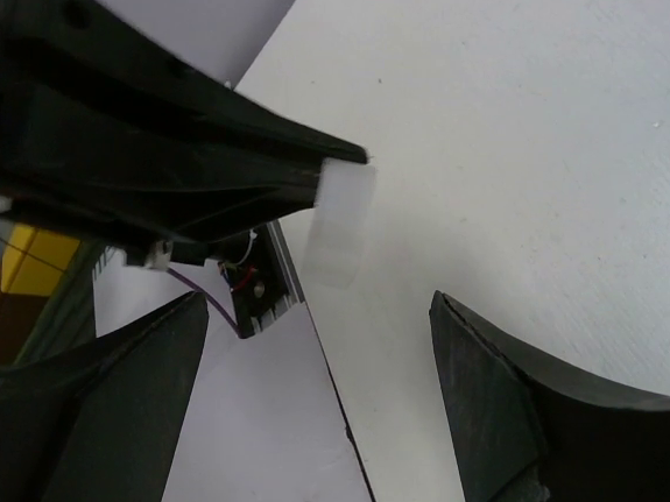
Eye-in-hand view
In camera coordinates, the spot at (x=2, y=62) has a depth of 0.120m.
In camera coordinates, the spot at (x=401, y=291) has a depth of 0.428m.
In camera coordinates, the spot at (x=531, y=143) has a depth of 0.362m.
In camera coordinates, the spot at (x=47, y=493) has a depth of 0.070m.
